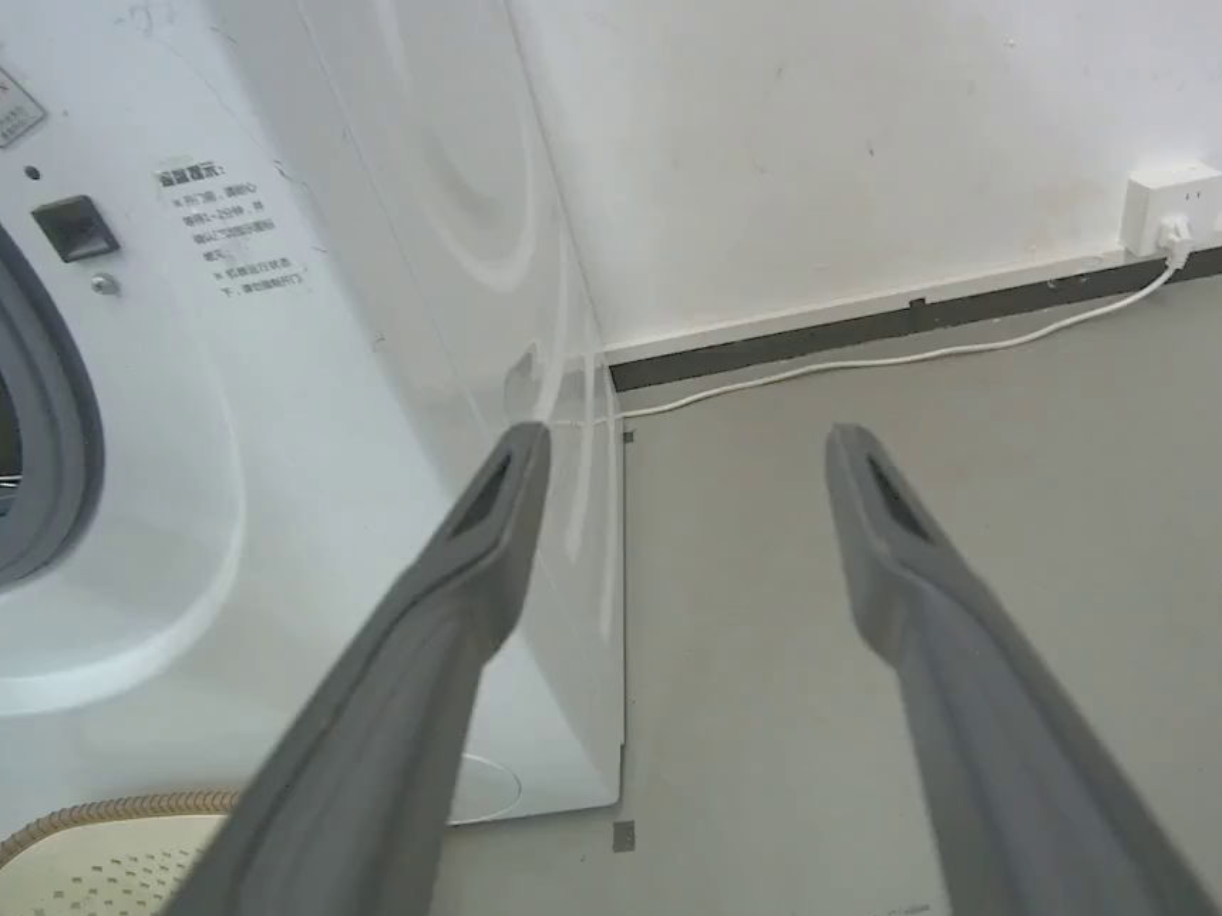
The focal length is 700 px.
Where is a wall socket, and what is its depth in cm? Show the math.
Position in the image: (1174, 191)
Edge pixels: (1125, 209), (1219, 209)
Span in the image = 1219 - 1125 = 94 px
Real span ~ 10.8 cm
Depth = focal length * real span / span in the image = 700 * 10.8 / 94 = 80.4 cm
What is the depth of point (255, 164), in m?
0.223
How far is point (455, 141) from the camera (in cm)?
40.5
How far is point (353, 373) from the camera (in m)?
0.269
